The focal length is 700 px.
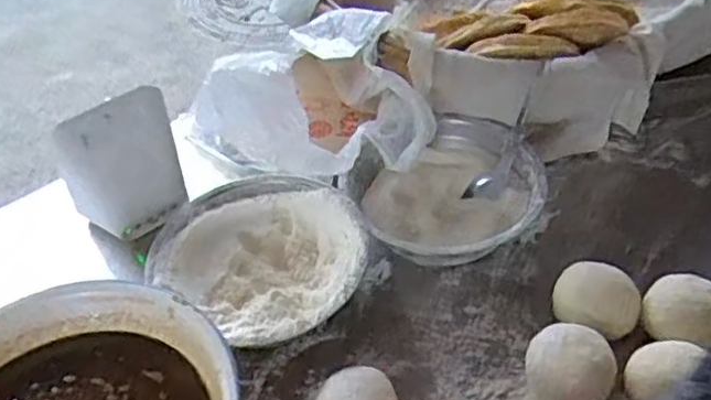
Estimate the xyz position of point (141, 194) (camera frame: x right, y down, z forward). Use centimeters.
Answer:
(-20.6, -0.5, 67.4)

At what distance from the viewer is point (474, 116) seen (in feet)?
2.323

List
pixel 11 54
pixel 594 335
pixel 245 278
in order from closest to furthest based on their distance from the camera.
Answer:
pixel 594 335 → pixel 245 278 → pixel 11 54

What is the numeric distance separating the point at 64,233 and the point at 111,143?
0.165 metres

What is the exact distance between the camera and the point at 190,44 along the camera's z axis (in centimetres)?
240.3

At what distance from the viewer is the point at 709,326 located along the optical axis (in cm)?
54.4

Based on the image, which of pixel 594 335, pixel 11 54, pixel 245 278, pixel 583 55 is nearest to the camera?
pixel 594 335

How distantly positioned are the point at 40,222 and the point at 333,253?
33.3 cm

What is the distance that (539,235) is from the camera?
0.668 m

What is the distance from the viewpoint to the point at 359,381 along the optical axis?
0.529m

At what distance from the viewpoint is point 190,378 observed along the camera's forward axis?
53.9 cm

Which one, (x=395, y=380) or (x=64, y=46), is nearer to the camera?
(x=395, y=380)

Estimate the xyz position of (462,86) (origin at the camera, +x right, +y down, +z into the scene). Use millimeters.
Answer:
(106, -112, 686)

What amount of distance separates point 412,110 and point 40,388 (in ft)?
1.317

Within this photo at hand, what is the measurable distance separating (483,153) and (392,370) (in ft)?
0.833

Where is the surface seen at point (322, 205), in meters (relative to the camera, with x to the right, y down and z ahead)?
(-0.031, 0.005, 0.649)

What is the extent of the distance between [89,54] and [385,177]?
1.984 meters

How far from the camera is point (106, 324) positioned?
569mm

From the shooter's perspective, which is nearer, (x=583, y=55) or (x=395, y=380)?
(x=395, y=380)

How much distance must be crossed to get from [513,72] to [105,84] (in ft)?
5.948

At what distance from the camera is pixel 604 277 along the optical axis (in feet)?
1.906

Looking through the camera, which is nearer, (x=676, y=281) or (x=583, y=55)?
(x=676, y=281)

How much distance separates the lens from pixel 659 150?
0.738 meters
